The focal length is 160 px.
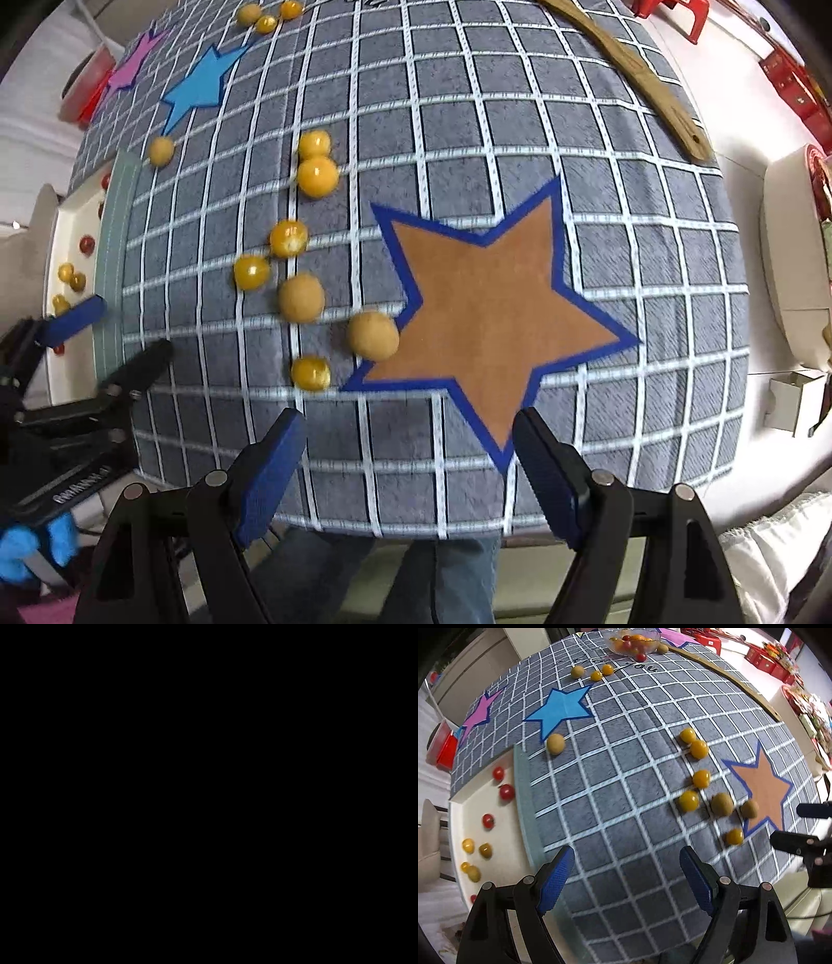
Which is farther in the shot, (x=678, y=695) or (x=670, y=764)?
(x=678, y=695)

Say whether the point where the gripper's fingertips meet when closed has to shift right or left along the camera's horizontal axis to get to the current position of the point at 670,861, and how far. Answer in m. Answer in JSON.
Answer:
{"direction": "right", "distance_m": 0.048}

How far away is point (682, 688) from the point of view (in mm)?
212

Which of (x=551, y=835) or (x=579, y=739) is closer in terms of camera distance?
(x=551, y=835)

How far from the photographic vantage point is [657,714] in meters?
0.20

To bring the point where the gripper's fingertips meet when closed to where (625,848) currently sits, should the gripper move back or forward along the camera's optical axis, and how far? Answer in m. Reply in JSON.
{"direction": "forward", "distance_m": 0.040}

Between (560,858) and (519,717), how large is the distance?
11.52 inches

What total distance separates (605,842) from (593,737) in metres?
0.14

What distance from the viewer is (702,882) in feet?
0.23

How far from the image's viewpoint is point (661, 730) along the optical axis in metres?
0.20

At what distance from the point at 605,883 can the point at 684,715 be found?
0.25 metres

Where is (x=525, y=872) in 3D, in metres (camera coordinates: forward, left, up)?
(0.165, 0.132, -0.089)

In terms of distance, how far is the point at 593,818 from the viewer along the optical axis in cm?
17.8

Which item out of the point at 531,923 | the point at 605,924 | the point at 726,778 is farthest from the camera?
the point at 726,778

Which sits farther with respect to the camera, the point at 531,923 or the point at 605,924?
the point at 605,924

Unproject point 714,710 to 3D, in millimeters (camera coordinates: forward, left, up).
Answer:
(201, -144, 156)

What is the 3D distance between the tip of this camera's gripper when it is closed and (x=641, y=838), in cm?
4.4

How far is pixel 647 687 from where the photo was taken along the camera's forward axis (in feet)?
0.70

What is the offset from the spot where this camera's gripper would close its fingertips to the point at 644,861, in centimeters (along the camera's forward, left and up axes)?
(3.6, -2.0, -2.7)

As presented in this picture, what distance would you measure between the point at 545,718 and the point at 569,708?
0.146 feet

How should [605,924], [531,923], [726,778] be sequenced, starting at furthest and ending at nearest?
[726,778] → [605,924] → [531,923]

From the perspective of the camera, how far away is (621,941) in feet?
0.48

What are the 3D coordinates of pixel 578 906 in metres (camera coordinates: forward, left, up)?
(0.158, 0.059, -0.123)

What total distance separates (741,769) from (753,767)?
3.0cm

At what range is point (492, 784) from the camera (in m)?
0.20

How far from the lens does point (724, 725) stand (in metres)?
0.20

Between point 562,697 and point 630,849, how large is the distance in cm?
27.6
